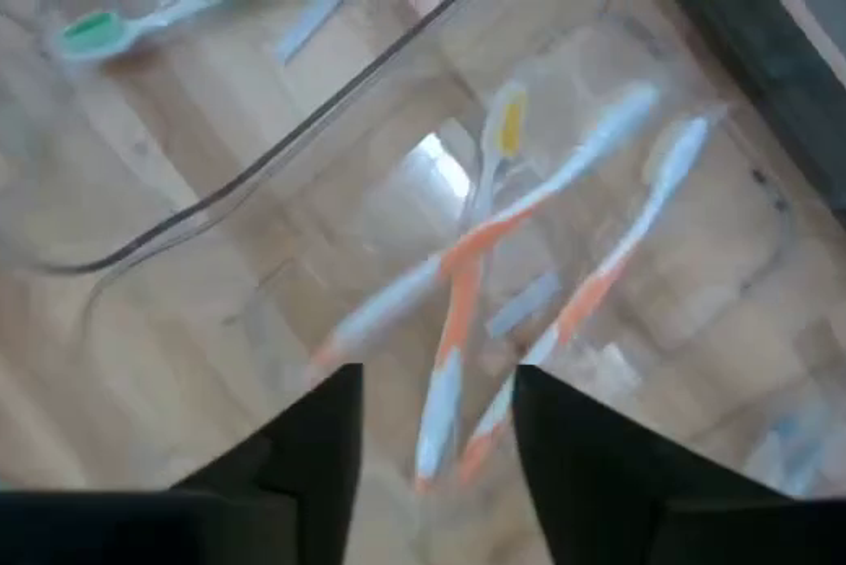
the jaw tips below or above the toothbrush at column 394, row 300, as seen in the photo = below
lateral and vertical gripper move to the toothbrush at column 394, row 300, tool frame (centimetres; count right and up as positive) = [-0.8, -3.3]
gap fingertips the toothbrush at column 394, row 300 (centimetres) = 13.7
